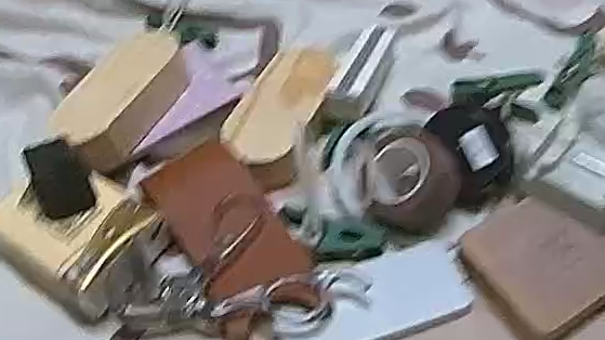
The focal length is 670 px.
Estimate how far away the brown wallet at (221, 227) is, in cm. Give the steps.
True size ≈ 4.3 cm
Endpoints: (184, 252), (266, 199)
Apparent size = √((266 - 184)² + (252 - 199)²) = 98 px
Distance from the camera = focal length × true size / apparent size = 670 × 4.3 / 98 = 29.4 cm
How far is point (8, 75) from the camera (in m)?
0.39
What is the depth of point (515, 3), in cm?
41.3
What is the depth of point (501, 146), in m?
0.30
